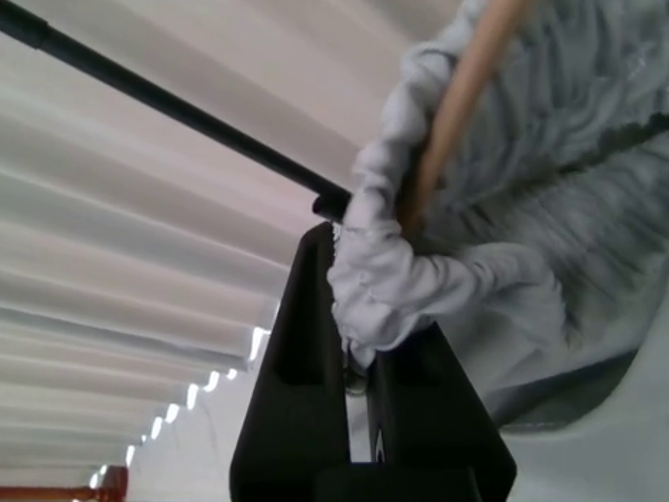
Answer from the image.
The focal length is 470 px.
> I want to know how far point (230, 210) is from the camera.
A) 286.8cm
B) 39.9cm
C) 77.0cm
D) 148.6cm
D
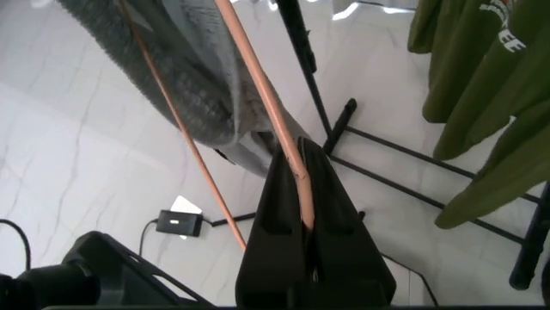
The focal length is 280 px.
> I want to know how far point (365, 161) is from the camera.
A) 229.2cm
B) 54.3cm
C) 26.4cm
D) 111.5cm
D
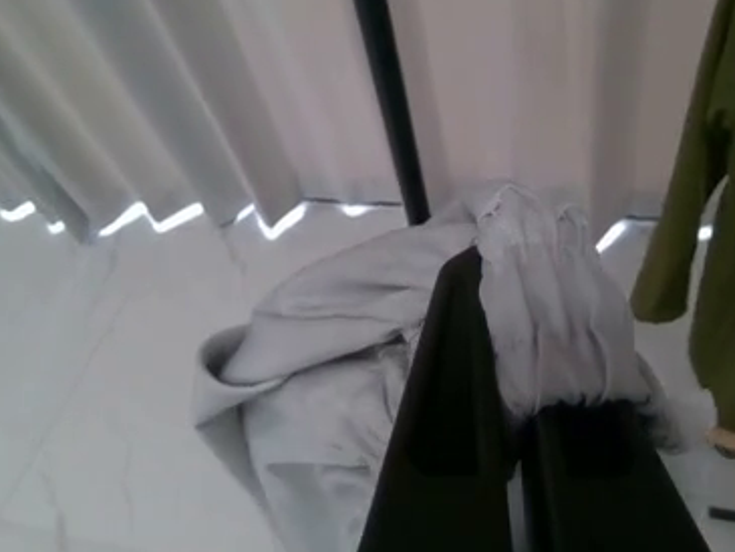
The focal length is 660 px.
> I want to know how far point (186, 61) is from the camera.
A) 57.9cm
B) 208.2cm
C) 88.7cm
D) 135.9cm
D
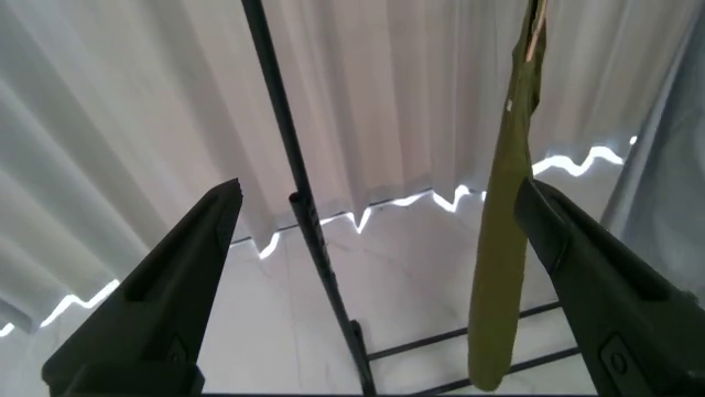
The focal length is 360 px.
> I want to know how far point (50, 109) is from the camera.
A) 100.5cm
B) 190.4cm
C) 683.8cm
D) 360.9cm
A
